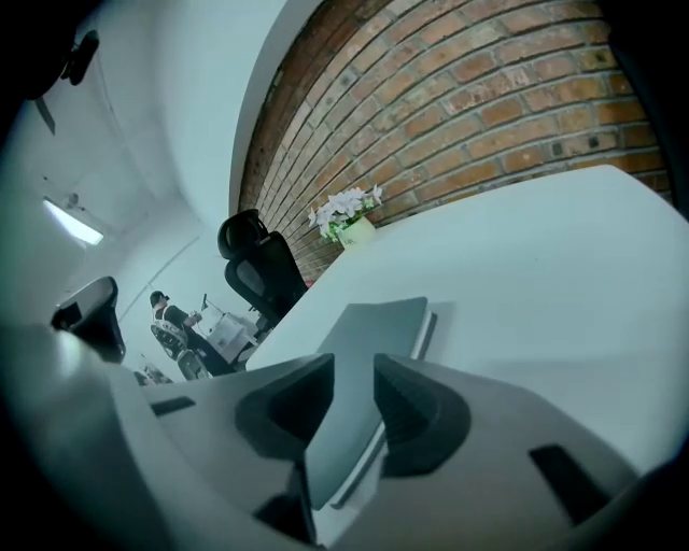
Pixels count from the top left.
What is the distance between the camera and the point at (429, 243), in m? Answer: 0.296
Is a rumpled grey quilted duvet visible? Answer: no
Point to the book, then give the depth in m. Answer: (371, 328), 0.197 m
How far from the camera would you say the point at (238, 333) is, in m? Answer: 2.130
